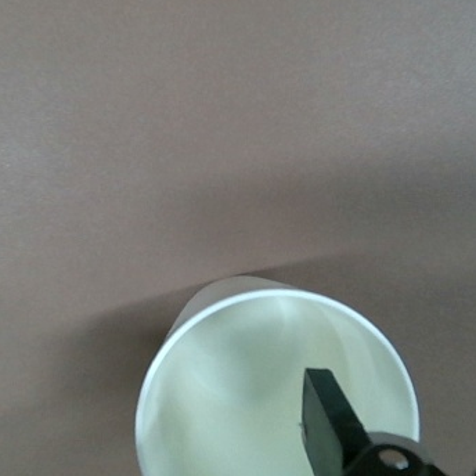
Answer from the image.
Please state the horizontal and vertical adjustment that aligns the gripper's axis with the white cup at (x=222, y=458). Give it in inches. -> right: 1.0; down: 1.4
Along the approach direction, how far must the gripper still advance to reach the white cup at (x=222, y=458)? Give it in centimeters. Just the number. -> 2.5
